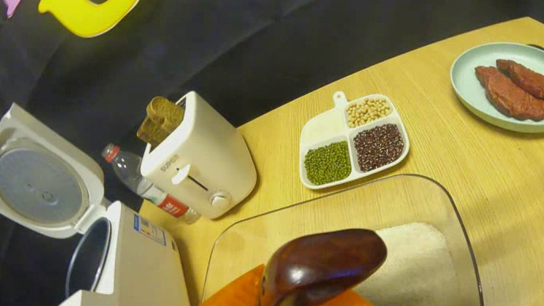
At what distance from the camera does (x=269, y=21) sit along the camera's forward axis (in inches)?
19.13

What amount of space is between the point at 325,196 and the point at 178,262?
0.256m

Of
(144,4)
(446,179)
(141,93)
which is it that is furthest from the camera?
(141,93)

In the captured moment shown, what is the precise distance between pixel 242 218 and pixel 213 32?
0.445m

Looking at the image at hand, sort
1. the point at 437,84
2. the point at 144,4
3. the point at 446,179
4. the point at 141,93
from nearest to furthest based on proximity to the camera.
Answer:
the point at 446,179
the point at 437,84
the point at 144,4
the point at 141,93

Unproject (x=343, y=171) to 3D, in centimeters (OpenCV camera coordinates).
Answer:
(9.3, 2.7, 32.3)

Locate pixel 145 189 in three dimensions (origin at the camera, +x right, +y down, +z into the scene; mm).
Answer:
(-212, 68, 383)

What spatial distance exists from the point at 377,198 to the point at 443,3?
546 mm

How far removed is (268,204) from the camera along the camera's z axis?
0.380m

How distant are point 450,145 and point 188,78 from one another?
22.10 inches

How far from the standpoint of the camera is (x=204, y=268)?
362mm

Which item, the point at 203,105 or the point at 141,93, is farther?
the point at 141,93

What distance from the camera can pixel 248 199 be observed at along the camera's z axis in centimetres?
41.7

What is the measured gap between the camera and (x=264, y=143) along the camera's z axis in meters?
0.504

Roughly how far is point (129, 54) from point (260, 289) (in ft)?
2.107

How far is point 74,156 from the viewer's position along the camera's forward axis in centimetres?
28.7

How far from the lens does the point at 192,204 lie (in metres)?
0.385

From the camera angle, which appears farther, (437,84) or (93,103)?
(93,103)

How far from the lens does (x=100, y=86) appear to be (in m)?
0.564

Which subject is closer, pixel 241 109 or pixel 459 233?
pixel 459 233

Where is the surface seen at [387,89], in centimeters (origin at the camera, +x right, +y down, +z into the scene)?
(19.8, -12.5, 39.4)

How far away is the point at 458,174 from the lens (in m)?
0.228

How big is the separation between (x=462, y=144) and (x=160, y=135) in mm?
421
